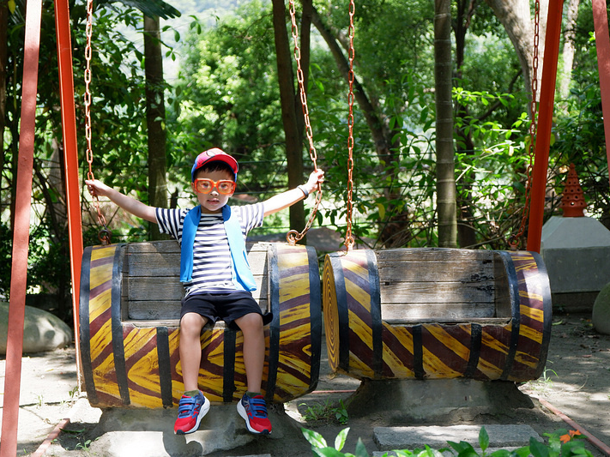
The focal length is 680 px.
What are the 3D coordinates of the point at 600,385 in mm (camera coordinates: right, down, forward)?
(1907, 1014, 4406)

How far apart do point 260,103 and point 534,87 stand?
648 inches

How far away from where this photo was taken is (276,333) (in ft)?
10.2

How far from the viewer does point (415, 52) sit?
1475cm

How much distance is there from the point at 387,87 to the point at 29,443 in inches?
463

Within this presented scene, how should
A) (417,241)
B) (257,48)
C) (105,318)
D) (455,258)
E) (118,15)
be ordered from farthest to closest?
(257,48), (417,241), (118,15), (455,258), (105,318)

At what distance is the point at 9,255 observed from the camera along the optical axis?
693cm

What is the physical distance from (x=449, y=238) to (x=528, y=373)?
83.9 inches

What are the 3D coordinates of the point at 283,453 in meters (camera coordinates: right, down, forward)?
(-0.10, 1.05, 3.17)

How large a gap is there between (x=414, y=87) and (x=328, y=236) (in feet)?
32.9

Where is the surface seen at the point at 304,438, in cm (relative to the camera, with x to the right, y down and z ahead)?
(0, 104, 338)

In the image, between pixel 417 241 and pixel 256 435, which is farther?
pixel 417 241

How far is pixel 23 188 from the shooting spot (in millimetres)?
2861

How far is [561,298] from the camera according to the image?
679cm

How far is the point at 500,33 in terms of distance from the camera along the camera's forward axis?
48.6 ft

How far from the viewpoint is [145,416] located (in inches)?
130

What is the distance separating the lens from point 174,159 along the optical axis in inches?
275

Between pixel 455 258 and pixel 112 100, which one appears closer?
pixel 455 258

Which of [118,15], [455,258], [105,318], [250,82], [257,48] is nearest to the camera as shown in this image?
[105,318]

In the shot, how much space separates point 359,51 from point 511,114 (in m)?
3.61

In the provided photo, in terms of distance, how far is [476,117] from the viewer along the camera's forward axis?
14687 millimetres

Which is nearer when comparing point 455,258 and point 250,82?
point 455,258

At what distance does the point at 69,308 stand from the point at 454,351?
15.7 feet
